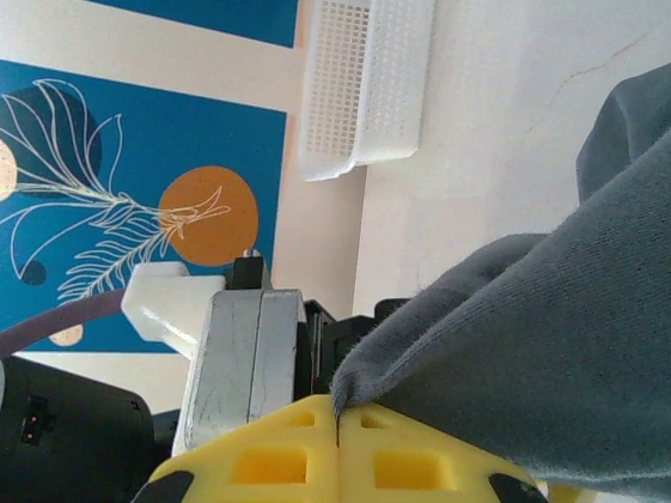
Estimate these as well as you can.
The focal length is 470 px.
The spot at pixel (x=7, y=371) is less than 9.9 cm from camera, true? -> no
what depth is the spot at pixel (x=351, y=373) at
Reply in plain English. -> About 8.9 cm.
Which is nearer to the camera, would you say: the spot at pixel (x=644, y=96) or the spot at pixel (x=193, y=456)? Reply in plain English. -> That's the spot at pixel (x=193, y=456).
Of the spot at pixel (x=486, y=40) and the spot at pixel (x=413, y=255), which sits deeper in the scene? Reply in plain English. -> The spot at pixel (x=413, y=255) is the more distant one.
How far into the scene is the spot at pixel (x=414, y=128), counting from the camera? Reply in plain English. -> Approximately 60.8 cm.
